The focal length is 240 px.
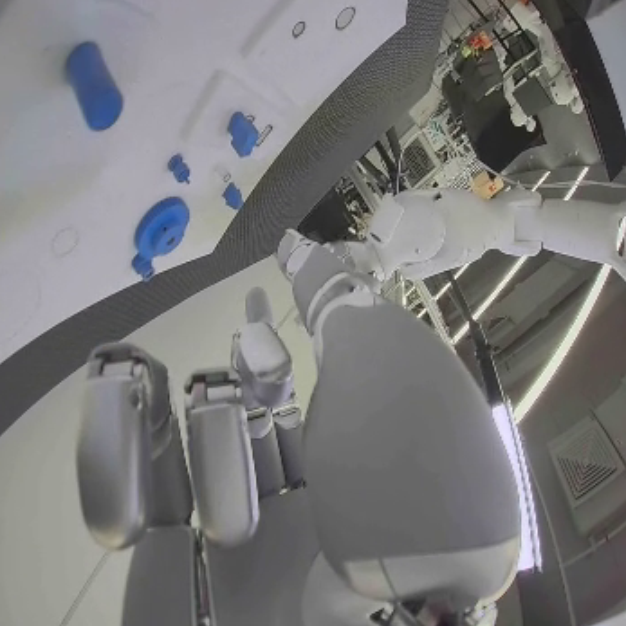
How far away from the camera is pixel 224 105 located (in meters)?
0.173

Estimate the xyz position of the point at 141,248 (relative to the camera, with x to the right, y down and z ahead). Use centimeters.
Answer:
(-17.4, -5.6, 21.4)

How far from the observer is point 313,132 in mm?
350

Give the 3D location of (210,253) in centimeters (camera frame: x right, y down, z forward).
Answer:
(-18.9, -9.0, 42.8)

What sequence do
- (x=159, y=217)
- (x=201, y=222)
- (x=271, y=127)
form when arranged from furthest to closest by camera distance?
1. (x=201, y=222)
2. (x=271, y=127)
3. (x=159, y=217)

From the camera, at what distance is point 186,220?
0.812 ft

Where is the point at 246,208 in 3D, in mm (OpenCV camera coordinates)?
(-115, -145, 403)

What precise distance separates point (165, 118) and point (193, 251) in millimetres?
240

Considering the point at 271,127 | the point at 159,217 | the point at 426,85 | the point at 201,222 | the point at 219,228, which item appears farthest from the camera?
the point at 426,85

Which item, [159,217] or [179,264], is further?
[179,264]

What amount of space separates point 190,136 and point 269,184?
0.233 metres

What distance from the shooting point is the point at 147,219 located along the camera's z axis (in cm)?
20.5

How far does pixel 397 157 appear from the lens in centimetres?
70.8

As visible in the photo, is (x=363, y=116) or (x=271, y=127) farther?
(x=363, y=116)

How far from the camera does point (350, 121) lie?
40.8 cm

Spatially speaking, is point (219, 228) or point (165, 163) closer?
point (165, 163)

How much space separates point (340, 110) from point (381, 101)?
0.435ft

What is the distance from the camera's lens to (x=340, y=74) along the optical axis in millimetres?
248

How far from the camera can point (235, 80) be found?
0.528 feet

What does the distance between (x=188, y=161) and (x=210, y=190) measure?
0.068 metres

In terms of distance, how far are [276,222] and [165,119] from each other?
1.536ft

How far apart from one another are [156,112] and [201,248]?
25.5 centimetres

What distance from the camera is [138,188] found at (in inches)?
6.78
